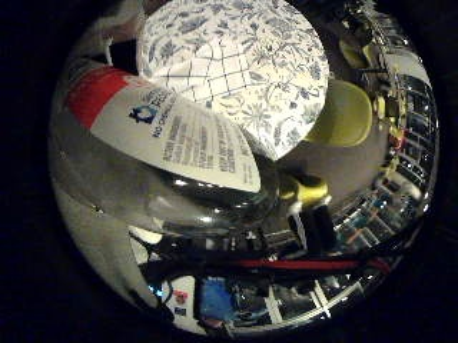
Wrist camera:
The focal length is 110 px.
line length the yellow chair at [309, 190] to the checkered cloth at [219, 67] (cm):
136
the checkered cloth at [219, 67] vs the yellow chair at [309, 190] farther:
yellow chair
